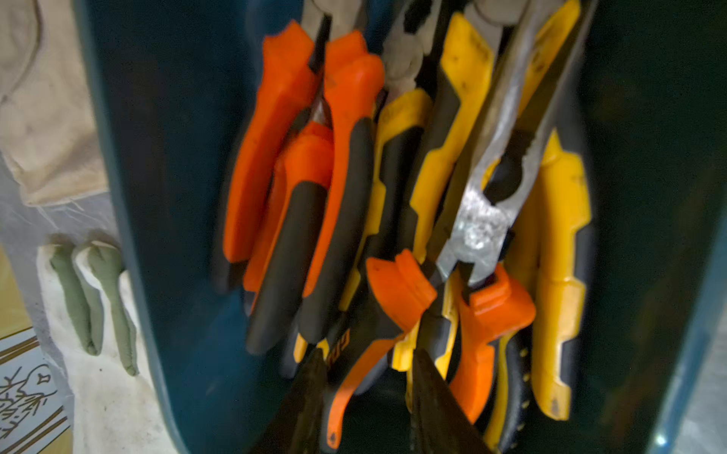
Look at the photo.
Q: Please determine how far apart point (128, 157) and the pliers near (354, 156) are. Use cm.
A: 7.3
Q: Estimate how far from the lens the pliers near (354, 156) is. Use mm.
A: 88
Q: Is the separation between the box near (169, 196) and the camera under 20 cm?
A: yes
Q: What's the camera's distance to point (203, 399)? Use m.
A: 0.115
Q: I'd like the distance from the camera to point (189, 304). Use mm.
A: 107
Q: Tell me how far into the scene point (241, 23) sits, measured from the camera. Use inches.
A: 4.6
